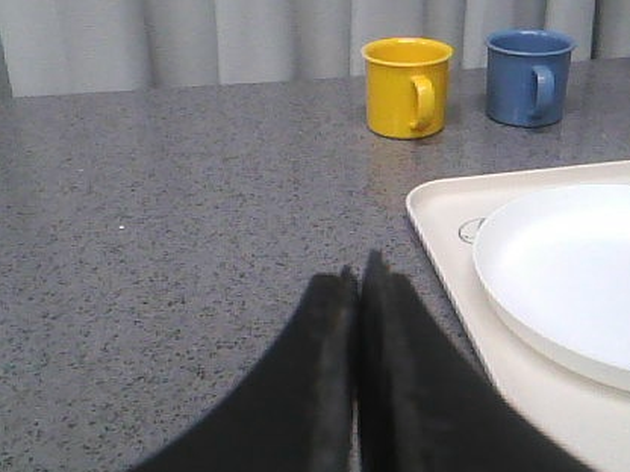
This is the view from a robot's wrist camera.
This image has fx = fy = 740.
Would pixel x=324, y=453 be farther from the viewpoint than pixel x=135, y=21?
(A) No
(B) Yes

A

How far into the scene is pixel x=237, y=430, counting from the camera?
(A) 30.9 centimetres
(B) 7.6 centimetres
(C) 3.8 centimetres
(D) 15.3 centimetres

B

How far off is pixel x=130, y=374 from whoever took this picture?
(A) 54.5 centimetres
(B) 37.7 centimetres

B

Is it pixel x=306, y=77 or pixel x=20, y=319 that's farther from the camera?
(A) pixel x=306, y=77
(B) pixel x=20, y=319

A

Distance of pixel x=380, y=29 from camera < 32 centimetres?
(A) No
(B) Yes

A

